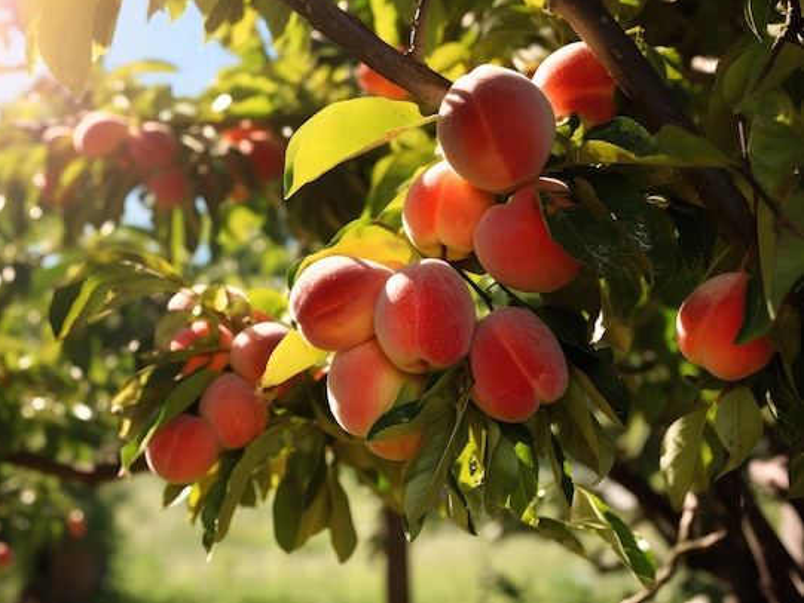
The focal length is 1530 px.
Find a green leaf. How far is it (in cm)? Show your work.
Position in the image: (657, 150)
Edges: (577, 152), (728, 158)
Size in pixels = sqrt((728 - 577)^2 + (158 - 152)^2) = 151 px
Actual size ≈ 8.4 cm
Distance from the camera = focal length * actual size / size in pixels = 1530 * 8.4 / 151 = 85.1 cm
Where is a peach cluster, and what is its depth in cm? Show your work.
Position in the image: (223, 391)
Edges: (187, 483), (241, 290)
Size in pixels = sqrt((241 - 187)^2 + (483 - 290)^2) = 200 px
Actual size ≈ 15.1 cm
Distance from the camera = focal length * actual size / size in pixels = 1530 * 15.1 / 200 = 115.5 cm
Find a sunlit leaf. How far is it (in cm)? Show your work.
Position in the image: (345, 135)
Edges: (286, 165), (412, 103)
Size in pixels = sqrt((412 - 286)^2 + (165 - 103)^2) = 140 px
Actual size ≈ 8.9 cm
Distance from the camera = focal length * actual size / size in pixels = 1530 * 8.9 / 140 = 97.3 cm
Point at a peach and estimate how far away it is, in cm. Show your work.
Position in the image: (495, 128)
Edges: (476, 67), (514, 187)
Size in pixels = sqrt((514 - 476)^2 + (187 - 67)^2) = 126 px
Actual size ≈ 7.6 cm
Distance from the camera = focal length * actual size / size in pixels = 1530 * 7.6 / 126 = 92.3 cm
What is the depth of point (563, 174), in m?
0.941
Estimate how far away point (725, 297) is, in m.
0.926
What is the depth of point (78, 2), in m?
1.035
